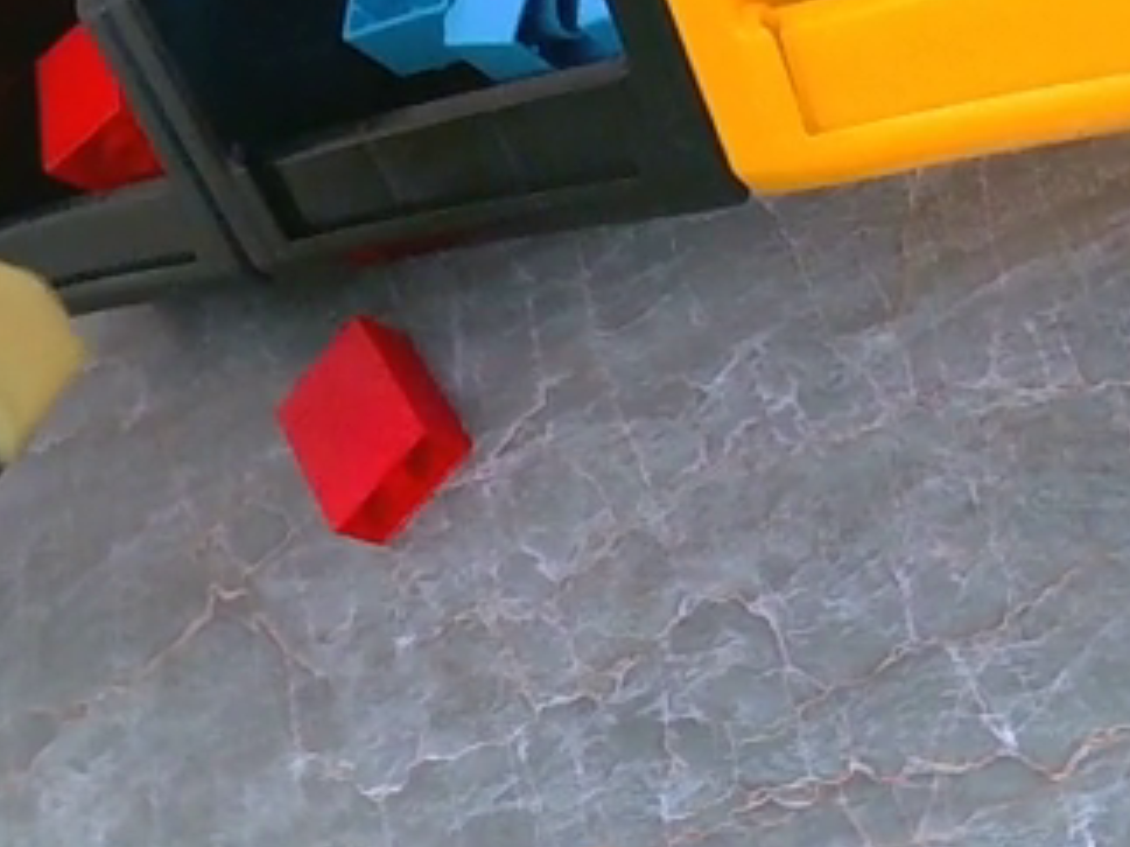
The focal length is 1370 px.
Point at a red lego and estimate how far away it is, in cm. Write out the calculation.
Pixel: (376, 435)
Edge pixels: (312, 490), (428, 374)
Span in pixels = √((428 - 312)² + (490 - 374)²) = 164 px
Real span ≈ 3.5 cm
Depth = focal length × real span / span in pixels = 1370 × 3.5 / 164 = 29.2 cm
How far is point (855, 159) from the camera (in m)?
0.21
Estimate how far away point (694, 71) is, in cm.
21.3
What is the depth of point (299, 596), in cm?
31.3
